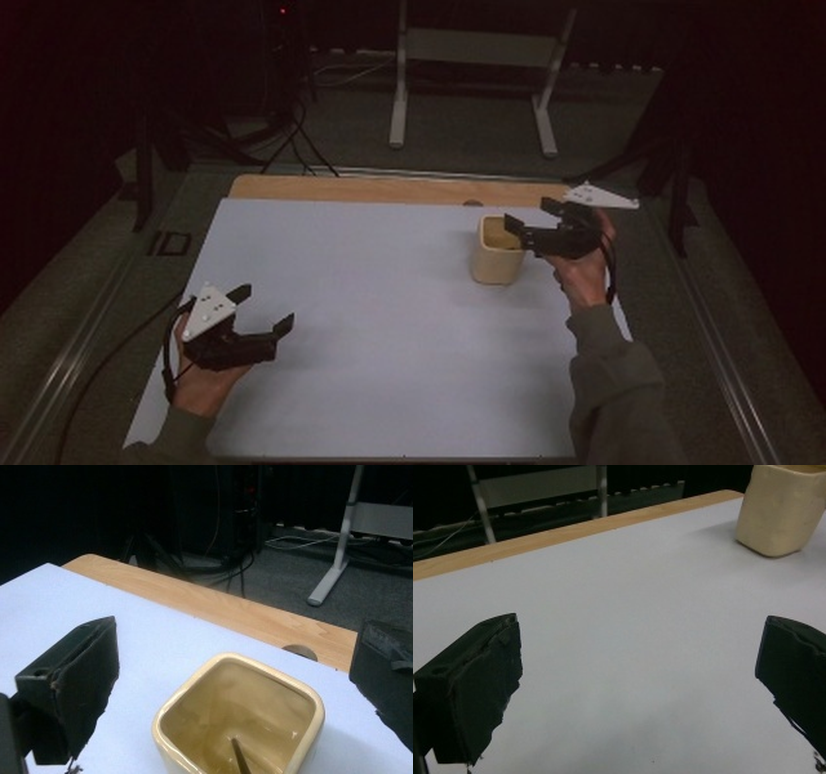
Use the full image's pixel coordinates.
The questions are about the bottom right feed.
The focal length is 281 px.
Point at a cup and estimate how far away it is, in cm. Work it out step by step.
Location: (787, 509)
Edge pixels: (749, 484), (819, 519)
Size in the image = √((819 − 749)² + (519 − 484)²) = 78 px
Physical size ≈ 10.4 cm
Depth = focal length × physical size / size in the image = 281 × 10.4 / 78 = 37.5 cm
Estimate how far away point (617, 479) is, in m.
2.32
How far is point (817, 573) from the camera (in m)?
0.36
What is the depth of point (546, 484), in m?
1.64
